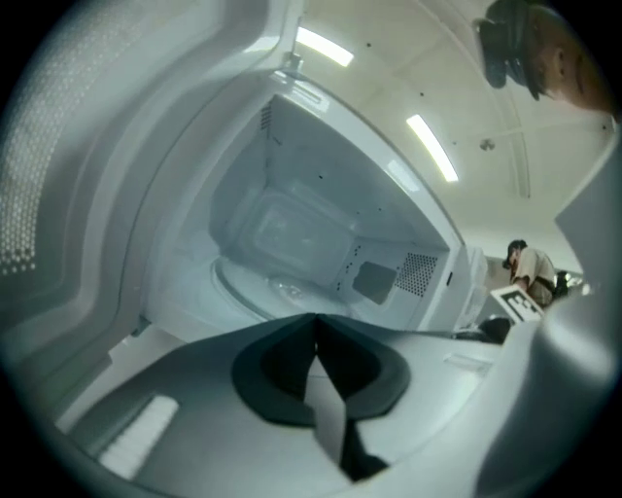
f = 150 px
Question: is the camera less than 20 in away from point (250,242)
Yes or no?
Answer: yes

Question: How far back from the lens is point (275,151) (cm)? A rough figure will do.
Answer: Somewhere near 17 cm.

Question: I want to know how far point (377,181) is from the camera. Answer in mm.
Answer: I'd say 143 mm.

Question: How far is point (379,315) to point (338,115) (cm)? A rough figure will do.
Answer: ~29 cm

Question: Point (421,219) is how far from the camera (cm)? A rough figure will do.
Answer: That's 16 cm.

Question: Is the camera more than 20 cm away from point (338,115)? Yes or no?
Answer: no

